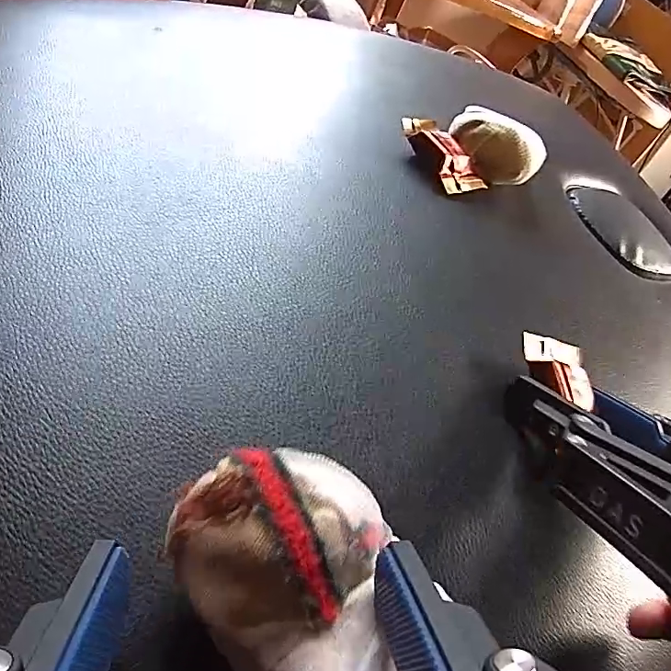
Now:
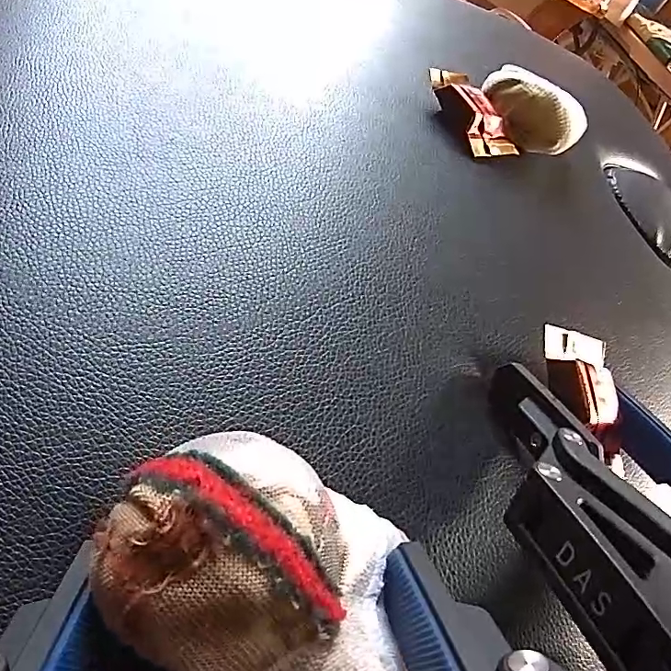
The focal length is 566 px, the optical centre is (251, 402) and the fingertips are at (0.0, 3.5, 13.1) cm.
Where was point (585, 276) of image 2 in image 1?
[559, 288]
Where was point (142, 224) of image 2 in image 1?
[177, 273]
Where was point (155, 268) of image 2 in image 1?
[194, 309]
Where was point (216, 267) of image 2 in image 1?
[243, 306]
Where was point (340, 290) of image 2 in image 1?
[345, 319]
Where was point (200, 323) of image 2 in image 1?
[236, 352]
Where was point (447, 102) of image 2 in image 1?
[419, 147]
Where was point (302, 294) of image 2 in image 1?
[314, 325]
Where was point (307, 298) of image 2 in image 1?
[318, 328]
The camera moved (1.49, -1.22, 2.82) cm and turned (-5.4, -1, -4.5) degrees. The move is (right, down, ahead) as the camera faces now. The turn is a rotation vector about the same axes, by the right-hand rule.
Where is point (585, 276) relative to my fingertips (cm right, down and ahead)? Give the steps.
In image 1: (559, 288)
Lens distortion: too large to triangulate
Depth by eye ≈ 25.2 cm
Right of the camera ≈ 17.4 cm
Down from the camera ≈ -6.6 cm
From the fingertips = (right, down, depth) − fingertips = (17.4, -6.6, 25.2) − (0.0, 3.5, 13.1) = (17.4, -10.1, 12.1) cm
Would the fingertips close on that exact spot? no
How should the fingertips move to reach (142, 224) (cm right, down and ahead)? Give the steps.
In image 1: (177, 273)
Lens distortion: small
Without the rotation = (177, 273) rotated by (5.4, 1, 4.5) degrees = (198, 211)
Shift in x = 198 − 142 = 56 px
Pixels from centre = 198 − 251 = -53 px
Depth = (focal length × move right − pixels from centre × move ahead) ÷ shift = (566 × 1.49 − (-53) × 2.82) ÷ 56 = (843.34 − (-149.46)) ÷ 56 = 992.8 ÷ 56 = 17.7 cm
Right of the camera ≈ -3.5 cm
Down from the camera ≈ -5.8 cm
From the fingertips = (right, down, depth) − fingertips = (-3.5, -5.8, 17.7) − (0.0, 3.5, 13.1) = (-3.5, -9.3, 4.6) cm
Would the fingertips close on that exact spot? no
